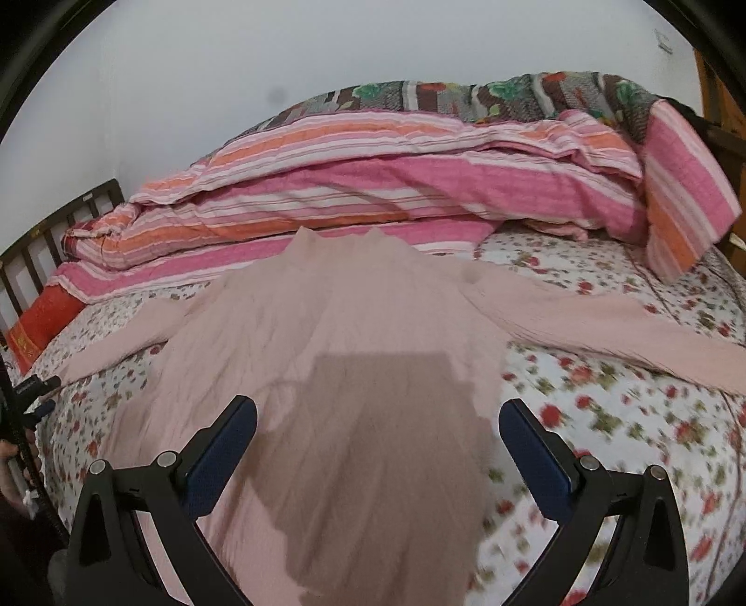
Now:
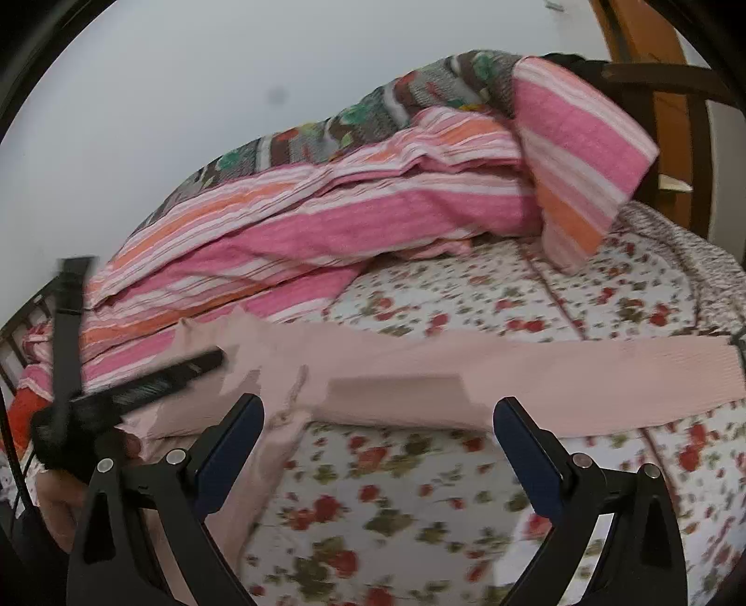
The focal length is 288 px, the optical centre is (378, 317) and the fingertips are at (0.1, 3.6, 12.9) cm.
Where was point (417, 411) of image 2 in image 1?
[599, 345]
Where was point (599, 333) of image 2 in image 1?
[689, 328]
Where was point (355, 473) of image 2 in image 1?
[570, 386]
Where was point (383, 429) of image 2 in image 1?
[577, 355]
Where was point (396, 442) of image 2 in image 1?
[594, 365]
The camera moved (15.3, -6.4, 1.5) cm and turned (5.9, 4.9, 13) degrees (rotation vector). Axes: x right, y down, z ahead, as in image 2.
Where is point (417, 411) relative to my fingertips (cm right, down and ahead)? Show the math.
Same point in image 1: (599, 345)
Lens distortion: too large to triangulate
Depth by eye ≈ 19.9 cm
Right of the camera ≈ 2.8 cm
Down from the camera ≈ 6.8 cm
Offset = (right, down, depth) - fingertips = (2.8, 6.8, 19.9) - (0.1, 3.6, 12.9) = (2.7, 3.2, 7.0) cm
Between the fingers? no
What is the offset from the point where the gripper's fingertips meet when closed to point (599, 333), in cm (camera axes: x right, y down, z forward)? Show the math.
Same point in image 1: (689, 328)
Lens distortion: too large to triangulate
Depth by eye ≈ 20.7 cm
Right of the camera ≈ 20.4 cm
Down from the camera ≈ 1.4 cm
Offset = (right, down, depth) - fingertips = (20.4, 1.4, 20.7) - (0.1, 3.6, 12.9) = (20.3, -2.2, 7.8) cm
Between the fingers? no
